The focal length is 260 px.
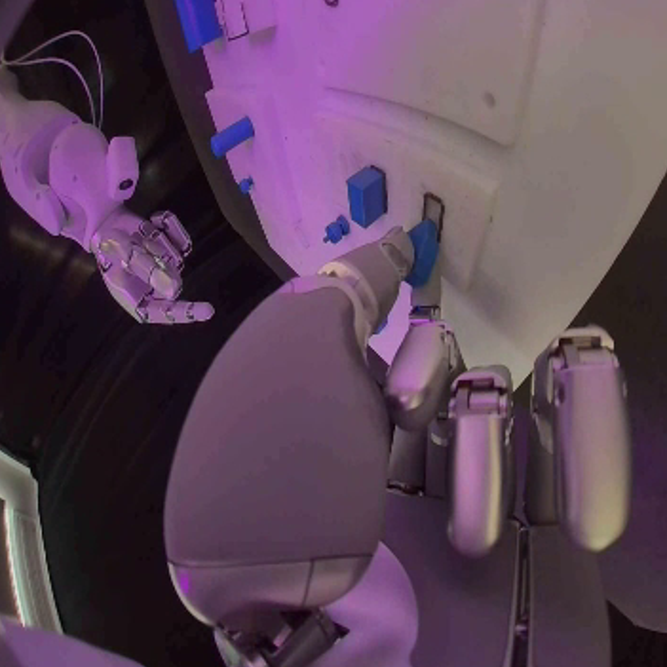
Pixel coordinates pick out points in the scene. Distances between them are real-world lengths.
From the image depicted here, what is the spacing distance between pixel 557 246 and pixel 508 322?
0.048 metres

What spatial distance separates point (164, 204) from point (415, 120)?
3.038 feet

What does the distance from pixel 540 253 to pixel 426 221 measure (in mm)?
53

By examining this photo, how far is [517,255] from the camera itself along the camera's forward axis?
3.67 inches

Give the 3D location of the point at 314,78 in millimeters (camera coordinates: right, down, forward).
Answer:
(-16, -121, 129)

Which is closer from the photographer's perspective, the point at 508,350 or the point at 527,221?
the point at 527,221

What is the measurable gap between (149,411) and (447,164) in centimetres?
105.6

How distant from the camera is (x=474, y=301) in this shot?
130 mm

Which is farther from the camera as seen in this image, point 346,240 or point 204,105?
point 204,105

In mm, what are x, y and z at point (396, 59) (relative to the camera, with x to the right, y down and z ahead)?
(21, -88, 81)

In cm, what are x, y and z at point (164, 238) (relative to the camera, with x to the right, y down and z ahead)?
(-19.4, -8.5, 26.0)

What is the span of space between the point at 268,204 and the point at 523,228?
0.885 feet

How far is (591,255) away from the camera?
64 mm

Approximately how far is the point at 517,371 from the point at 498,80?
126 mm

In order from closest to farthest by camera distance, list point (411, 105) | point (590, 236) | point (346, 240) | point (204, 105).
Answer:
point (590, 236) < point (411, 105) < point (346, 240) < point (204, 105)

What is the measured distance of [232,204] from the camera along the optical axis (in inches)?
18.58

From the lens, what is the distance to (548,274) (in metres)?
0.085

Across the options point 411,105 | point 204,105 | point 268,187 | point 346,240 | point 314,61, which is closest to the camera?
point 411,105

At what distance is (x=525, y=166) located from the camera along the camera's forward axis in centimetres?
7.1

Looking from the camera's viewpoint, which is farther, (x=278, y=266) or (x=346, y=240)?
(x=278, y=266)

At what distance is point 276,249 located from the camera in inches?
14.82

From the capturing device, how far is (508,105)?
60mm

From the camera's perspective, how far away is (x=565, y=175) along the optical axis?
60 millimetres
